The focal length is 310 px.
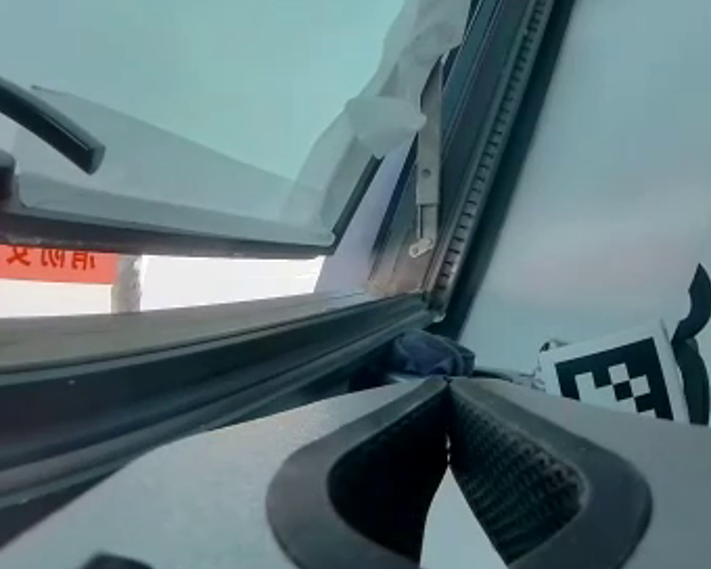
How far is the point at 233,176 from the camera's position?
0.306 m

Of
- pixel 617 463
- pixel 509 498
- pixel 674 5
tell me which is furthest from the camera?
pixel 674 5

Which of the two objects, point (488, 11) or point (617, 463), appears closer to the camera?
point (617, 463)

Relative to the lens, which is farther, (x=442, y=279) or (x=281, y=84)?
(x=442, y=279)

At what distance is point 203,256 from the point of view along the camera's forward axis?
28.7 centimetres

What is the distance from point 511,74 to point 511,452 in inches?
15.53

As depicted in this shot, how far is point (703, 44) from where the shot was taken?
0.590 ft

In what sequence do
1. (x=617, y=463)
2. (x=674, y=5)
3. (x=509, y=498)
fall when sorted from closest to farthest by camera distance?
(x=617, y=463)
(x=509, y=498)
(x=674, y=5)

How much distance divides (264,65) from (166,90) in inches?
3.55

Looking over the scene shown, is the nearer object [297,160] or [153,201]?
[153,201]

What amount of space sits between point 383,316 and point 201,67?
25.3cm

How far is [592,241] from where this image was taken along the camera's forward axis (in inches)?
12.11

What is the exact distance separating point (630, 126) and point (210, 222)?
495 mm

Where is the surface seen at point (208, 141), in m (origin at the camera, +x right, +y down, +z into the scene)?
(-0.137, -0.120, 0.263)

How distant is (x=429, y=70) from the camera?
0.319 meters

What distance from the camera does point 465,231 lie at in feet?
1.115

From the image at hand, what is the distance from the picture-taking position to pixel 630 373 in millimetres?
112

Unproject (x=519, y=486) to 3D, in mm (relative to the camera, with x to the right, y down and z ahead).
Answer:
(39, 56, 71)

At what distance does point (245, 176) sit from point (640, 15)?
1.903ft

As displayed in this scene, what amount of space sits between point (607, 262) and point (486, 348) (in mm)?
190

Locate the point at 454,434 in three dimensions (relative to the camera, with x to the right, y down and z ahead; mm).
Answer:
(31, 52, 101)

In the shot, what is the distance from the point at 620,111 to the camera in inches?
10.58

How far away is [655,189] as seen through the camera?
0.843 ft
